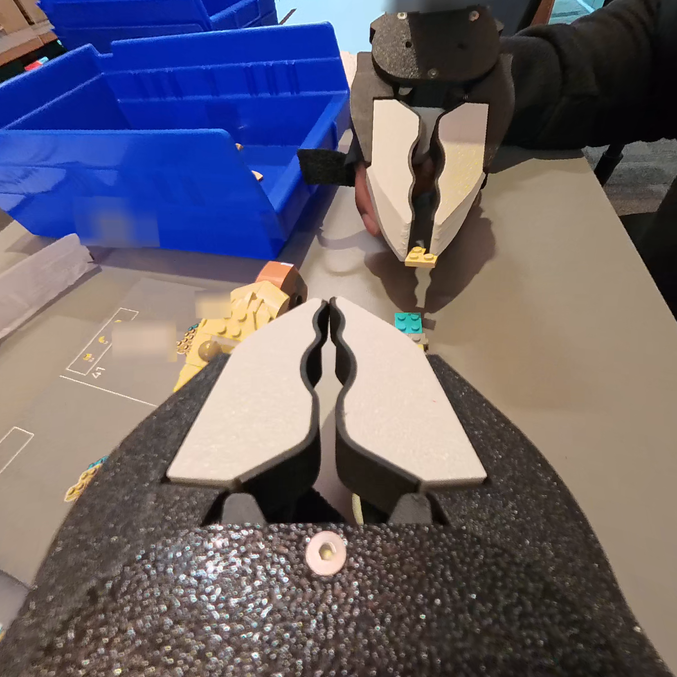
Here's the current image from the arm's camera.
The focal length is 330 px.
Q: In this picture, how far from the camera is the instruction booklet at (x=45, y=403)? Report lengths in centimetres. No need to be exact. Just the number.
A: 20
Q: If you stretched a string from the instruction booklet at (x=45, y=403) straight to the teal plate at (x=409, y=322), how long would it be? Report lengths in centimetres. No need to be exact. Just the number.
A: 23
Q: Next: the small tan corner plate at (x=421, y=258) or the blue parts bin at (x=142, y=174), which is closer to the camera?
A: small tan corner plate
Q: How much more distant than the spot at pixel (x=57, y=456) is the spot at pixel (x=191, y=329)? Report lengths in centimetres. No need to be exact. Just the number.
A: 4
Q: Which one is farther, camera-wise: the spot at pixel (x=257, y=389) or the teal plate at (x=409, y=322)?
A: teal plate at (x=409, y=322)
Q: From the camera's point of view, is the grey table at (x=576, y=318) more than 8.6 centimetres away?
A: yep
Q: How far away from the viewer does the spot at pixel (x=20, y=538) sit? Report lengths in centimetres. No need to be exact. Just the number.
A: 16
